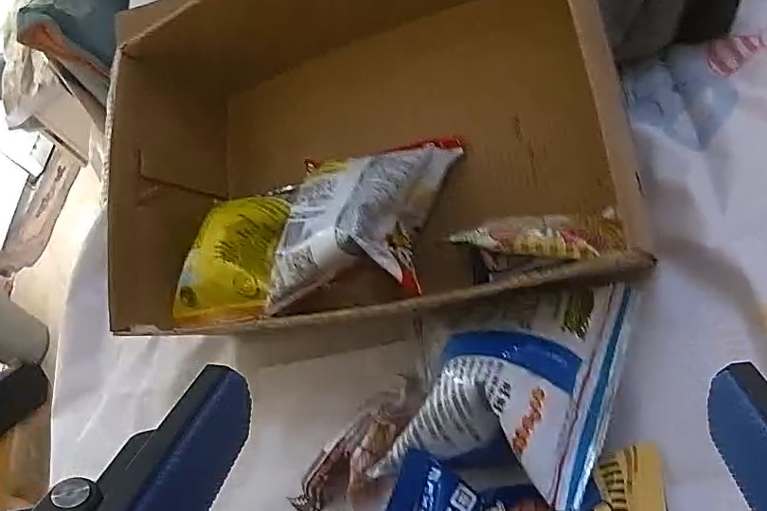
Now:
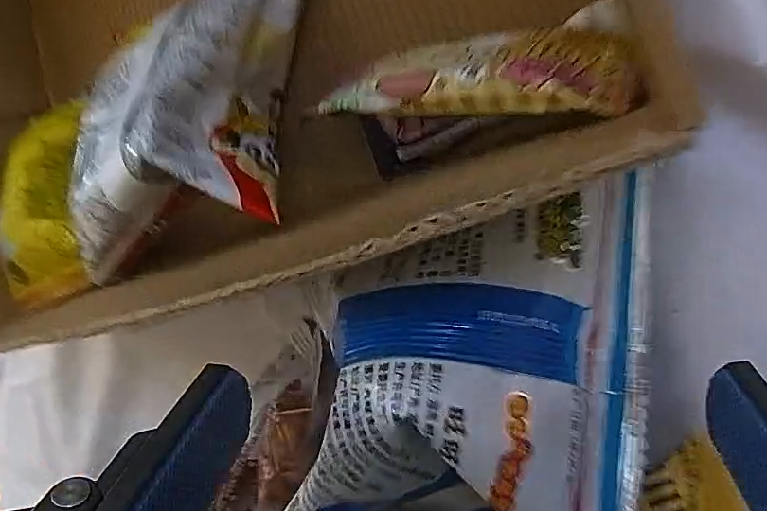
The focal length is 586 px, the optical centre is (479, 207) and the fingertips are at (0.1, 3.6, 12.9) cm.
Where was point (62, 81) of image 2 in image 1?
[247, 175]
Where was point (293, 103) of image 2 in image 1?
[428, 234]
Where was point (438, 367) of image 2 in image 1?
[501, 363]
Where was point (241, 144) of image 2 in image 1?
[397, 249]
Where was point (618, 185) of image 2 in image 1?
[617, 298]
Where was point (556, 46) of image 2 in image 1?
[591, 224]
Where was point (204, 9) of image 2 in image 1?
[389, 164]
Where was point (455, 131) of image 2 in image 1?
[528, 266]
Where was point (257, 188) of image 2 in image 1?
[409, 273]
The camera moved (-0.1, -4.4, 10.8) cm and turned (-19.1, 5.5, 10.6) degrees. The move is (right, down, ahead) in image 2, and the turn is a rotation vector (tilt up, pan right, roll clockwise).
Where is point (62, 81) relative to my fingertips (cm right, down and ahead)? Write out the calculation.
In image 1: (247, 175)
Lens distortion: too large to triangulate
Estimated depth ≈ 23.4 cm
Right of the camera ≈ -20.9 cm
Down from the camera ≈ -6.3 cm
Offset = (right, down, depth) − fingertips = (-20.9, -6.3, 23.4) − (0.1, 3.6, 12.9) = (-21.0, -9.9, 10.5) cm
If I closed now, would that point be between the fingertips? no
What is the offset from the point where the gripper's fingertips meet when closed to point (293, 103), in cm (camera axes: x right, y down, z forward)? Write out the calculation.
In image 1: (428, 234)
Lens distortion: too large to triangulate
Estimated depth ≈ 19.3 cm
Right of the camera ≈ -6.4 cm
Down from the camera ≈ -3.6 cm
Offset = (right, down, depth) − fingertips = (-6.4, -3.6, 19.3) − (0.1, 3.6, 12.9) = (-6.5, -7.2, 6.4) cm
If I closed now, would that point be between the fingertips? no
